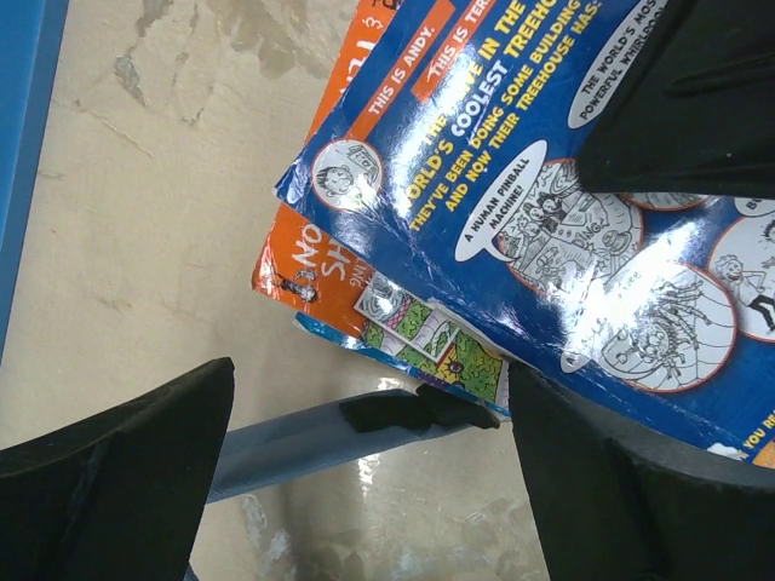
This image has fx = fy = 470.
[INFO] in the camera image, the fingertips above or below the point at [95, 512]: above
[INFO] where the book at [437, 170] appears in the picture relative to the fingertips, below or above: above
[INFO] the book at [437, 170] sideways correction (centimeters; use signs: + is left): -2.2
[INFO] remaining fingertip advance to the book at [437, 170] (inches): 1.8
